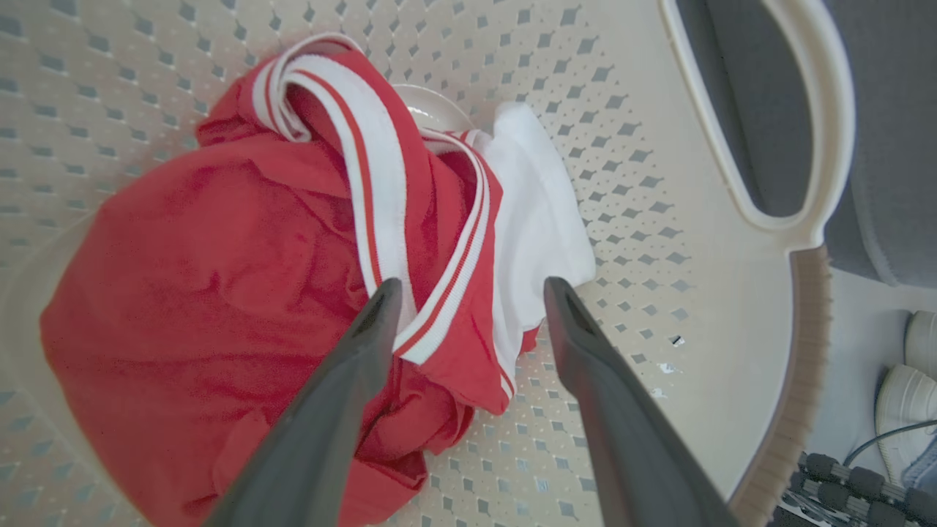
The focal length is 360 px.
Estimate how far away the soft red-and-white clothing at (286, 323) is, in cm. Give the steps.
True span: about 25.3 cm
Edge pixels: (116, 482), (522, 106)
Span in the image = sqrt((522 - 116)^2 + (482 - 106)^2) = 553 px
Depth = focal length * true span / span in the image = 360 * 25.3 / 553 = 16.5 cm
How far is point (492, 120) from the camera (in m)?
0.174
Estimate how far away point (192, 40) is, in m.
0.121
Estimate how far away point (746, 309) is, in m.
0.126
